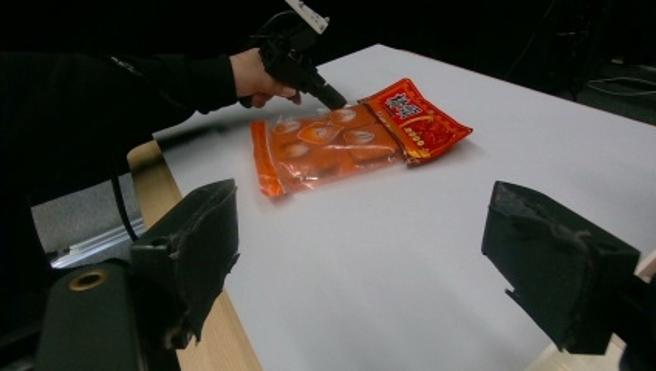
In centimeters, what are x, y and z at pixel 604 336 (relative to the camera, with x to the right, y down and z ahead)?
(5.5, 3.0, 6.6)

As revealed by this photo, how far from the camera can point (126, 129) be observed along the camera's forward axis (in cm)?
41.2

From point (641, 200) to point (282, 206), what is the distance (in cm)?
34.7

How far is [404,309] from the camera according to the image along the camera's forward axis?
260 millimetres

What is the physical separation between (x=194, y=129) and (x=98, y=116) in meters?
0.166

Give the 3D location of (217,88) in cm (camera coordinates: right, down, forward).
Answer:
(-14.5, -12.7, 44.3)

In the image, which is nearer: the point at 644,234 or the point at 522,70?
the point at 644,234

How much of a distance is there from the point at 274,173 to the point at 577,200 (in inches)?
12.33

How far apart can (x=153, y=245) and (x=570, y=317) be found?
0.084 m

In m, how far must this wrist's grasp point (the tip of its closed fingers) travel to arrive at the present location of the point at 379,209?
0.242

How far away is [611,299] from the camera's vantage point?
0.063m

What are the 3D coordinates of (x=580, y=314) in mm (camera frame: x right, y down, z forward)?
(50, 25, 65)

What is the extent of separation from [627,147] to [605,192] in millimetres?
91

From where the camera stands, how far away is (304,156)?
40.8cm

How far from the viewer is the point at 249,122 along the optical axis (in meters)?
0.530

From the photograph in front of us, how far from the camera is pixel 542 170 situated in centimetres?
36.1

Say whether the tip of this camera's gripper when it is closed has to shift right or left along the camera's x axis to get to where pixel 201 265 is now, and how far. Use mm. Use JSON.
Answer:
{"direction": "left", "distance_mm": 36}

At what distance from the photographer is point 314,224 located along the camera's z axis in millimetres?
345

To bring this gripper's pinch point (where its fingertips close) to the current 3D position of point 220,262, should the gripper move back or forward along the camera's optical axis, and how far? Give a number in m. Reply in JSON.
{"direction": "back", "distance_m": 0.029}

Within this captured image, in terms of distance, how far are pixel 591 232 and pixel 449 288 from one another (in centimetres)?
22.0

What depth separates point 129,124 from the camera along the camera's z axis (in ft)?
1.347

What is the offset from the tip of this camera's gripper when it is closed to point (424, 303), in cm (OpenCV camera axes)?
(6.7, 8.6, 15.0)

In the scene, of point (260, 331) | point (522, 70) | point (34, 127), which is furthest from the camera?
point (522, 70)

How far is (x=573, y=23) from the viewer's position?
1.526 metres

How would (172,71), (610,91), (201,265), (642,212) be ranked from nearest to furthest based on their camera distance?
(201,265), (642,212), (172,71), (610,91)

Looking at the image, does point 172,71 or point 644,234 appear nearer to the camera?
point 644,234
